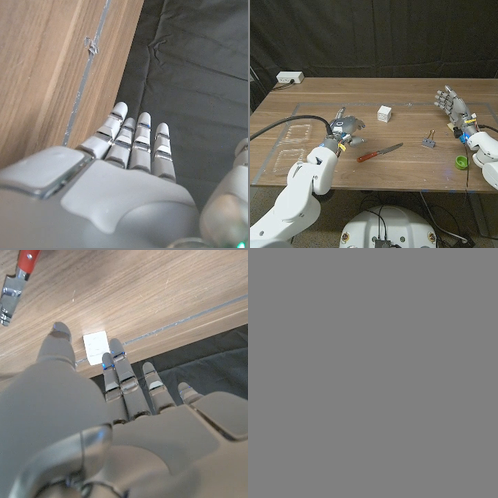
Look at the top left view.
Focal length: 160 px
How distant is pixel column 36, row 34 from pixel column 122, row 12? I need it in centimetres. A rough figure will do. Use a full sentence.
The actual distance between pixel column 122, row 12 and pixel column 36, row 34 is close to 29 centimetres.
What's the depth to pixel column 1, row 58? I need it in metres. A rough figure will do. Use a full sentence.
Pixel column 1, row 58 appears at a camera distance of 0.16 metres.
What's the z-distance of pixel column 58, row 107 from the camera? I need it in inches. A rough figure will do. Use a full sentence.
In camera coordinates, pixel column 58, row 107 has a depth of 10 inches.
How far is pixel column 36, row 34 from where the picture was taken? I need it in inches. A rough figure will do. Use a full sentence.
Measured from the camera, pixel column 36, row 34 is 8 inches away.
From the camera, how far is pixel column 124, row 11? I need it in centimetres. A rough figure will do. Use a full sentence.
The estimated depth of pixel column 124, row 11 from the camera is 43 centimetres.
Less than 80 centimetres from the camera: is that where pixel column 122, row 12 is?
yes
